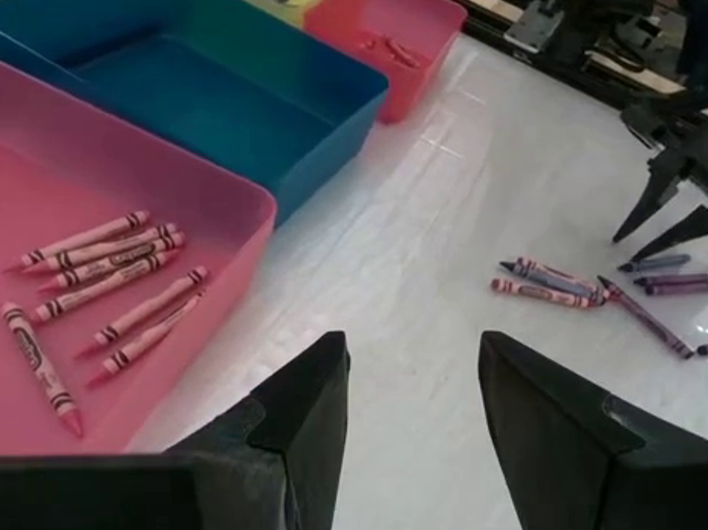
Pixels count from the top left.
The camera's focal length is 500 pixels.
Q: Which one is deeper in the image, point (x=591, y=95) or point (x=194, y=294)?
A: point (x=591, y=95)
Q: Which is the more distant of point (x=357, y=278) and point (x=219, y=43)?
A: point (x=219, y=43)
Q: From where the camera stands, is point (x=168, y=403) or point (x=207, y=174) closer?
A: point (x=168, y=403)
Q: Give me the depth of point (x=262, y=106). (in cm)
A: approx. 47.0 centimeters
